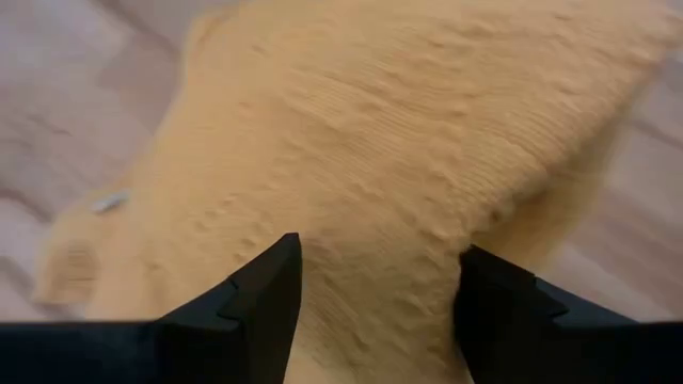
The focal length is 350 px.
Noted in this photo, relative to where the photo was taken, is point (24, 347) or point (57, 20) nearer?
point (24, 347)

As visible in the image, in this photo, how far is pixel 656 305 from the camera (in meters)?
0.192

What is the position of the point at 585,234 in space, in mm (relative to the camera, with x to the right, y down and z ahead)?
(143, 24, 198)

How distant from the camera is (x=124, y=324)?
0.034 m

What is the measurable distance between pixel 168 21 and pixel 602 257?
0.987ft

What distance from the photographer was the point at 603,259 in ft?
0.644

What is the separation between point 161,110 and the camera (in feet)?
0.692

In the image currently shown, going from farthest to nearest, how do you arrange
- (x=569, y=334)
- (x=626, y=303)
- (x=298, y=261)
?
(x=626, y=303), (x=298, y=261), (x=569, y=334)

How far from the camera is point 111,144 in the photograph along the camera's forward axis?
0.208 metres

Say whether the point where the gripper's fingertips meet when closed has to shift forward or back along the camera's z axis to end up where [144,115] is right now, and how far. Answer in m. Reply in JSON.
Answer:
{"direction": "forward", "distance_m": 0.102}

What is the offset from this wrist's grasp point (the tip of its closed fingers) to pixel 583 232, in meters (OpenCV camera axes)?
(0.131, 0.004, 0.089)

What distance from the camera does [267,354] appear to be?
6.7cm

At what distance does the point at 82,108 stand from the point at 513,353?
256 mm

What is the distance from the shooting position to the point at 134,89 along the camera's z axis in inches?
8.40

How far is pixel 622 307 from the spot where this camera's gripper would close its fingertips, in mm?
177

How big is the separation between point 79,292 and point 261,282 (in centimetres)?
18.1

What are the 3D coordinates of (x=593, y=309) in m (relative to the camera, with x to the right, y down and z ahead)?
(0.046, 0.021, 0.061)

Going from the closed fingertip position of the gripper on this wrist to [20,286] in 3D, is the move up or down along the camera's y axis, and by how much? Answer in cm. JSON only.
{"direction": "down", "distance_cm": 3.5}

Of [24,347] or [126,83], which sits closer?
[24,347]

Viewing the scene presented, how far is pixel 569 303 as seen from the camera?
63mm

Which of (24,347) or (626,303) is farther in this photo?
(626,303)

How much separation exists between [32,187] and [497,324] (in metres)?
0.257

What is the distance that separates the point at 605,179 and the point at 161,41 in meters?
0.286

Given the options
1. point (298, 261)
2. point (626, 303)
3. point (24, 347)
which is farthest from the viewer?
point (626, 303)

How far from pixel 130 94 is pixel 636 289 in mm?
321

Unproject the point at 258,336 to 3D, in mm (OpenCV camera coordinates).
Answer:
(-14, 26, 62)

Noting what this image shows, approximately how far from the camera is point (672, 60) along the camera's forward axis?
8.40 inches
